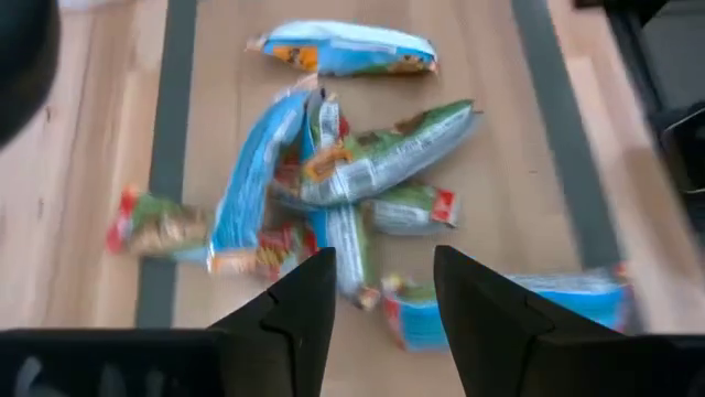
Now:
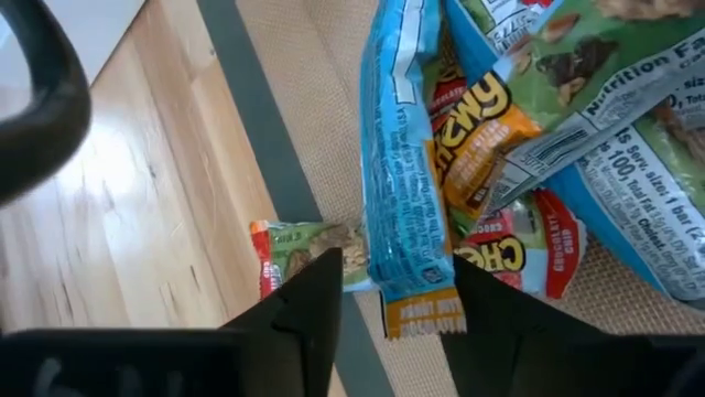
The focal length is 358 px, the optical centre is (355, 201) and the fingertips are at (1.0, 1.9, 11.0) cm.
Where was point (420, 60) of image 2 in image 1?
[281, 145]
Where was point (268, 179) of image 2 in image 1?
[154, 162]
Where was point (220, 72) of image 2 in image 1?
[157, 79]
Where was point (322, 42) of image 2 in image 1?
[237, 95]
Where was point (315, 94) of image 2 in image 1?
[218, 122]
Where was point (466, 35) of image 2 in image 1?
[306, 141]
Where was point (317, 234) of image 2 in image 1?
[173, 208]
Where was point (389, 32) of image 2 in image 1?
[272, 125]
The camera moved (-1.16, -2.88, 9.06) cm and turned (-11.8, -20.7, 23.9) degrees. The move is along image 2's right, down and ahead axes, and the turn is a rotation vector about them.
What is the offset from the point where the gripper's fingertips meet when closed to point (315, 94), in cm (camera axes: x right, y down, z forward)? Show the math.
In image 1: (218, 122)
Lens distortion: small
Without the rotation = (218, 122) rotated by (11.8, 20.7, -23.9) degrees = (313, 88)
Shift in y = 88 - 94 = -6 px, too small to triangulate
Depth by eye ≈ 17.3 cm
Right of the camera = (x - centre x) × depth / focal length = (315 - 355) × 17.3 / 358 = -1.9 cm
Down from the camera = (y - centre y) × depth / focal length = (94 - 201) × 17.3 / 358 = -5.2 cm
From the fingertips = (right, down, depth) - fingertips = (-1.9, -5.2, 17.3) - (1.0, 1.9, 11.0) = (-2.9, -7.1, 6.3) cm
Would the fingertips close on that exact spot? no
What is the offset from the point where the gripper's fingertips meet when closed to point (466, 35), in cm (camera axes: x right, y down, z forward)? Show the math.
In image 1: (306, 141)
Lens distortion: small
Without the rotation = (306, 141) rotated by (11.8, 20.7, -23.9) degrees = (397, 62)
Shift in x = 397 - 466 = -69 px
Pixels from centre = 397 - 355 = 42 px
Depth = (focal length × move right - pixels from centre × move ahead) / shift = (358 × (-1.16) - 42 × 9.06) / (-69) = (-415.28 - 380.52) / (-69) = -795.8 / (-69) = 11.5 cm
Right of the camera = (x - centre x) × depth / focal length = (466 - 355) × 11.5 / 358 = 3.6 cm
Down from the camera = (y - centre y) × depth / focal length = (35 - 201) × 11.5 / 358 = -5.3 cm
From the fingertips = (right, down, depth) - fingertips = (3.6, -5.3, 11.5) - (1.0, 1.9, 11.0) = (2.6, -7.2, 0.5) cm
Would the fingertips close on that exact spot? no
